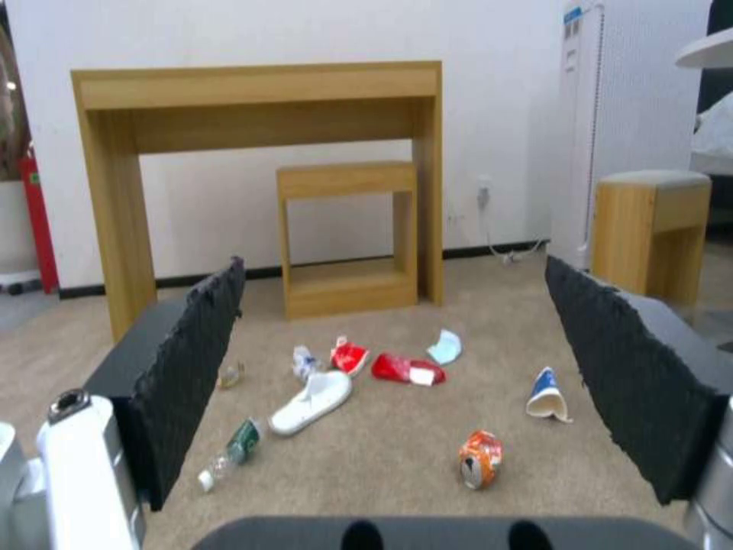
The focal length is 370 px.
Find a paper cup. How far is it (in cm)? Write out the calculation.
Location: (547, 395)
Endpoints: (526, 405), (561, 394)
Size in pixels = sqrt((561 - 526)^2 + (405 - 394)^2) = 37 px
Actual size: about 8.8 cm
Depth = focal length * actual size / size in pixels = 370 * 8.8 / 37 = 88.0 cm
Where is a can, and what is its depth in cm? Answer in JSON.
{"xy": [479, 458], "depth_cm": 75.2}
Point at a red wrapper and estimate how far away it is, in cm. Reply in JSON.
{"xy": [406, 368], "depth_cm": 110.3}
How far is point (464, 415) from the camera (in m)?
0.958
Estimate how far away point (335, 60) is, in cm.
198.3
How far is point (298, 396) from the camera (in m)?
1.013
